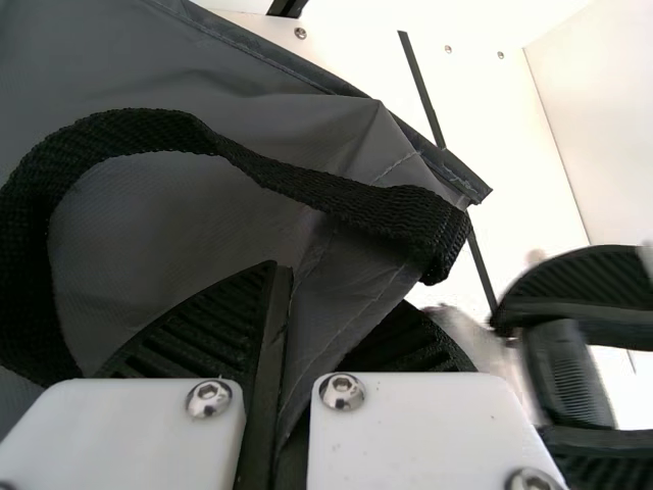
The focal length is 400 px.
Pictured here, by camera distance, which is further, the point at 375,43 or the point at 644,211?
the point at 644,211

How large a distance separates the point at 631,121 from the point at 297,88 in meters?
0.555

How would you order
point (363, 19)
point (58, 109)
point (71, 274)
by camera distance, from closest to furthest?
point (71, 274) → point (58, 109) → point (363, 19)

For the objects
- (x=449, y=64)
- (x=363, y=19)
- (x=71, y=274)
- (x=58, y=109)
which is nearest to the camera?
(x=71, y=274)

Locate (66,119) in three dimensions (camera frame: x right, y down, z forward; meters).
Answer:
(-0.181, -0.083, 0.275)

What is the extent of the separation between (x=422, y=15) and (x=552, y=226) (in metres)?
0.367

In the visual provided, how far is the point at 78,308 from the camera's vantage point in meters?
0.226

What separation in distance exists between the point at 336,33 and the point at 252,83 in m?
0.202

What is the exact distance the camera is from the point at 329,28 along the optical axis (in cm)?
46.0

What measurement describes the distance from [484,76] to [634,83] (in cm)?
21.6

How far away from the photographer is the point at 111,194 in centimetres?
24.5

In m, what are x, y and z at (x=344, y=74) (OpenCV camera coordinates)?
(0.021, -0.189, 0.457)

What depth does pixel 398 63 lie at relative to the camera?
0.510 metres

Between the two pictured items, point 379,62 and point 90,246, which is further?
point 379,62

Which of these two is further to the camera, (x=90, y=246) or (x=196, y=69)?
(x=196, y=69)

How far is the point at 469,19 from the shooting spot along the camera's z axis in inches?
21.98

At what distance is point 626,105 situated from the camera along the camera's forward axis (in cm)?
59.6

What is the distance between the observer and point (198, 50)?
303 mm

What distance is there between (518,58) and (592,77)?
11.8 centimetres

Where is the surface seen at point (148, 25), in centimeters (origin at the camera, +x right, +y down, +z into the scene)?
(-13.7, -16.4, 30.3)

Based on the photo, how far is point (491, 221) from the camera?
21.17 inches

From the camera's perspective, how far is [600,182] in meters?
0.636

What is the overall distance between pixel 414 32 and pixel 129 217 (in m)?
0.468
